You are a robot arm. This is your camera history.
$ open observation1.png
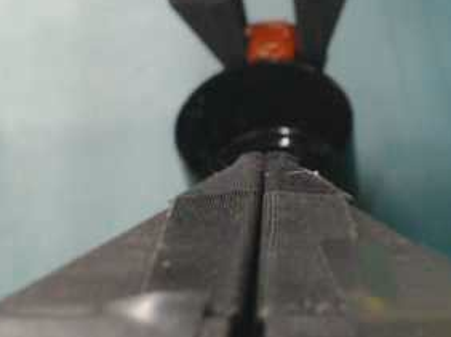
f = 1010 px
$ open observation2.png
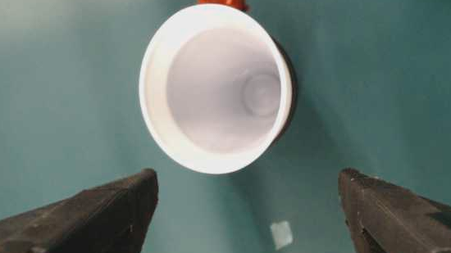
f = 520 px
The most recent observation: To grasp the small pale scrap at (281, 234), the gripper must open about 14 millimeters.
